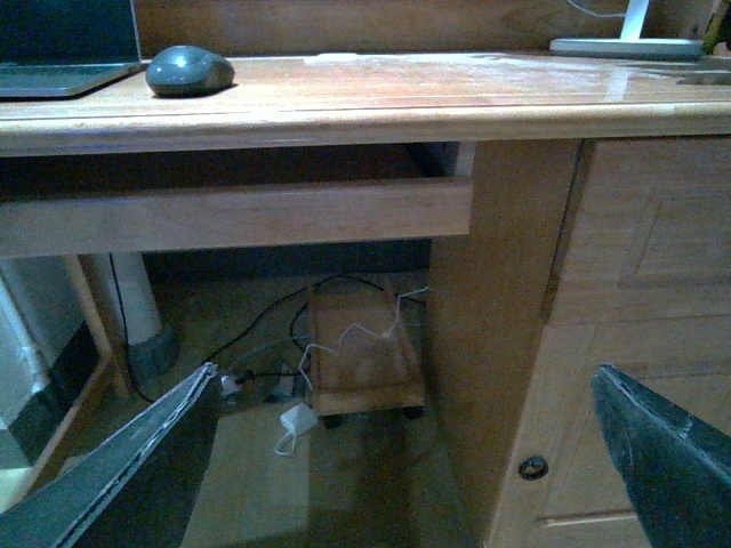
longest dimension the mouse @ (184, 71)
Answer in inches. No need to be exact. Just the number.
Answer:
3
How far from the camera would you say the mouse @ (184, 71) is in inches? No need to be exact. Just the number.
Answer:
15
